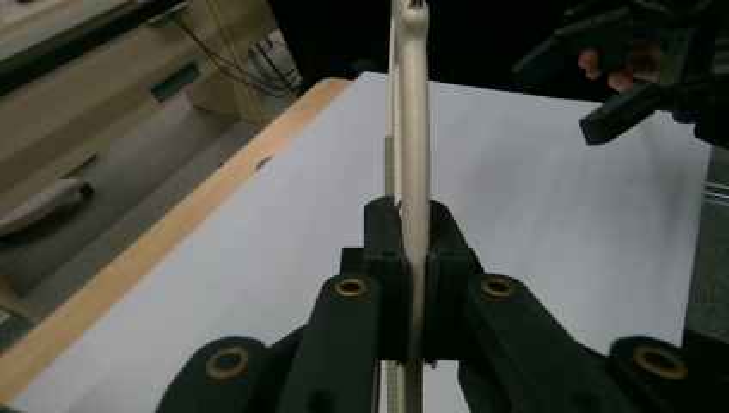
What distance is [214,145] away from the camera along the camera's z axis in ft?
5.730

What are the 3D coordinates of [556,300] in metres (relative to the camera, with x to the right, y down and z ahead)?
(0.167, 0.082, 0.324)

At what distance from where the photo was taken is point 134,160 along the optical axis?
1.802 metres

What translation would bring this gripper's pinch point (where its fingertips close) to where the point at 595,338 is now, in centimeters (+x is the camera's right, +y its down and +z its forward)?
(17.6, 9.8, 18.4)

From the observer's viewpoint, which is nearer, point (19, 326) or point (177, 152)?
point (19, 326)

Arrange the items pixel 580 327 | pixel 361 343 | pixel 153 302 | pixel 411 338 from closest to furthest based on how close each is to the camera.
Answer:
pixel 361 343 < pixel 411 338 < pixel 580 327 < pixel 153 302

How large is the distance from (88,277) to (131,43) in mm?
837

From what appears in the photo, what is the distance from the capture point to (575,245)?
35.6 centimetres

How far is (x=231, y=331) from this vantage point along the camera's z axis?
368 millimetres

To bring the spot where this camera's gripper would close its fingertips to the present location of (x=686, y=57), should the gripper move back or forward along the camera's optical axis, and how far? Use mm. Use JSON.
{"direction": "forward", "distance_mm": 101}

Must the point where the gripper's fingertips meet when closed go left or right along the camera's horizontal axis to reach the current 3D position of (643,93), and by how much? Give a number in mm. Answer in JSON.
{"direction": "right", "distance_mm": 157}

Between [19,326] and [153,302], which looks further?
[19,326]

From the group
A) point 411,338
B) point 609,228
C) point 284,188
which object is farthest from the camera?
point 284,188

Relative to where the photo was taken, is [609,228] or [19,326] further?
[19,326]

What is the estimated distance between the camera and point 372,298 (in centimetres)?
6.8

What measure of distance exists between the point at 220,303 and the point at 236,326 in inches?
1.43

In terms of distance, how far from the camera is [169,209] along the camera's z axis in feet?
4.926

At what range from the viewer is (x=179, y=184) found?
159.4 cm

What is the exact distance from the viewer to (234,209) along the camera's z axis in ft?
1.610

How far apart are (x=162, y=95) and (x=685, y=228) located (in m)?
1.568

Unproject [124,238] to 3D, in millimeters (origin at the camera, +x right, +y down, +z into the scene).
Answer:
(-930, 123, 1433)

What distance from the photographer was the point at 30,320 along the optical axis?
122.5 cm

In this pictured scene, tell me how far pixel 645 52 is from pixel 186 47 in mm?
1537

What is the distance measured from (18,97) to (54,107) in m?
0.085

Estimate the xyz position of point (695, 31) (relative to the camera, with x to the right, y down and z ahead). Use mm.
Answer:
(195, -103, 219)

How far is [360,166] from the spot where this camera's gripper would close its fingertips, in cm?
38.9

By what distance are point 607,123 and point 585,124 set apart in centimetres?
1.2
